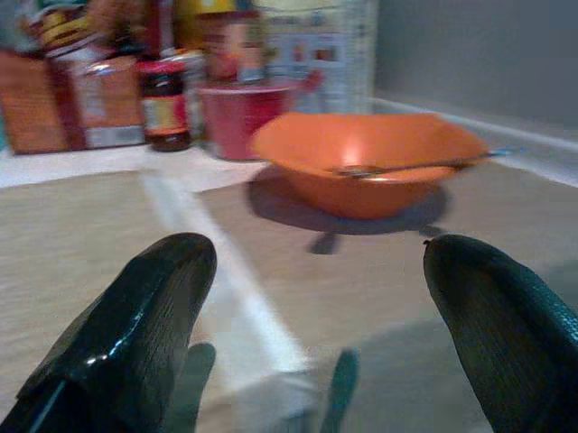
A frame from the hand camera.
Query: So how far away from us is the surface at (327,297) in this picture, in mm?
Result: About 217 mm.
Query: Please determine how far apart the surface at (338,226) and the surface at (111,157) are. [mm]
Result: About 337 mm.
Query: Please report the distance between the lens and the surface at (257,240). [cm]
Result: About 27.6 cm.
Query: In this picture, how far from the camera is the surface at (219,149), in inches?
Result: About 17.7 in.
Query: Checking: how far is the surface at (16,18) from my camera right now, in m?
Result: About 0.439 m.
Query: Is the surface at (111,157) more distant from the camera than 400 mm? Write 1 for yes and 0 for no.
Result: 1
